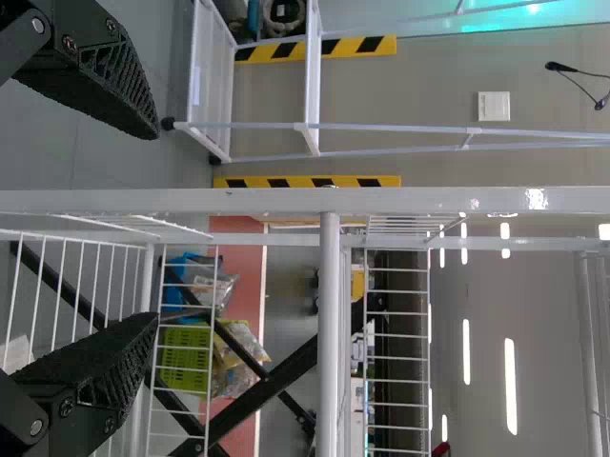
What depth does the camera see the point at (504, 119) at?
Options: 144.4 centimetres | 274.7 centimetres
144.4 centimetres
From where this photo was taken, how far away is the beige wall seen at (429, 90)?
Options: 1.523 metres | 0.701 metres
1.523 metres
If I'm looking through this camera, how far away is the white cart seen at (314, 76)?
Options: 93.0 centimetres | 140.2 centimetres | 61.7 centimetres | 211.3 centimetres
140.2 centimetres
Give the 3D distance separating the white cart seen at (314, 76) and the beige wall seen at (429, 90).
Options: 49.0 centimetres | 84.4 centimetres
49.0 centimetres
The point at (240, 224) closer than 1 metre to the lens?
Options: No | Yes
No
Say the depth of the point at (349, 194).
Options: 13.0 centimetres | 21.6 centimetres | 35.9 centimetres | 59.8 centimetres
21.6 centimetres
